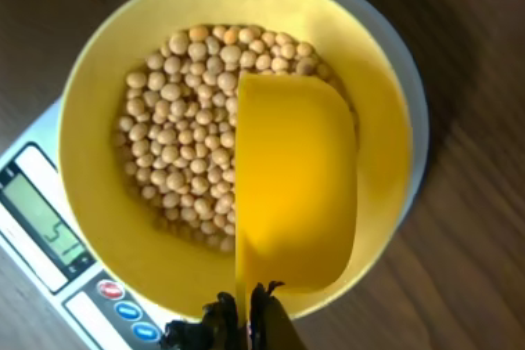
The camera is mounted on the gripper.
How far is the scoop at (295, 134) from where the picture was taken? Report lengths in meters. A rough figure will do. 0.11
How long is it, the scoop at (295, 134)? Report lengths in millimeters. 54
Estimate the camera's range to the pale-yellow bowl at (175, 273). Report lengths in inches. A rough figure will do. 7
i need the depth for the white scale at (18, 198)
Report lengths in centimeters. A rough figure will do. 23
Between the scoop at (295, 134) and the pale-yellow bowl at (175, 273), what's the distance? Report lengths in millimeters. 93
